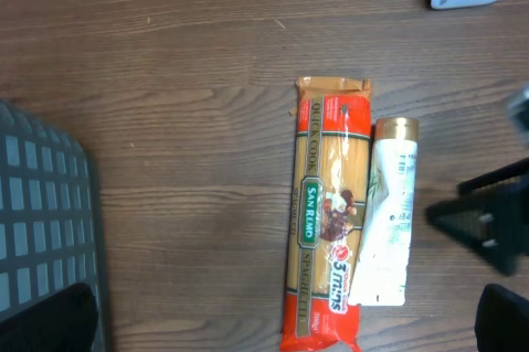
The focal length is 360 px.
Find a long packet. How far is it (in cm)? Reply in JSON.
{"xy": [331, 159], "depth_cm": 40.4}
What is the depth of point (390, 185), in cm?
38.6
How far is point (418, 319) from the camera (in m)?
0.420
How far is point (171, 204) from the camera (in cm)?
44.7
